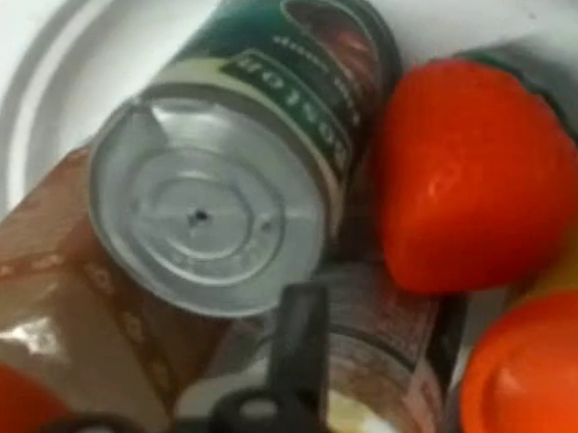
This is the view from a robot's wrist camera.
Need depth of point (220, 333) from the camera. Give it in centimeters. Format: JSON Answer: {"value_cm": 21.3}
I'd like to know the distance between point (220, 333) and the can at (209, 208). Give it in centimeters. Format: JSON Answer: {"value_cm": 5.2}
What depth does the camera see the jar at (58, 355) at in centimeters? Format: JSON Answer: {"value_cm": 16.7}
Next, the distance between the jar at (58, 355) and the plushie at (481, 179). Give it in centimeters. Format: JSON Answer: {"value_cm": 7.8}
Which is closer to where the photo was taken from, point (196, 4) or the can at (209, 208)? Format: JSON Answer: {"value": "can at (209, 208)"}
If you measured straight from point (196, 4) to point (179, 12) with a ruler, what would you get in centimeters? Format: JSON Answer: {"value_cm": 0.4}
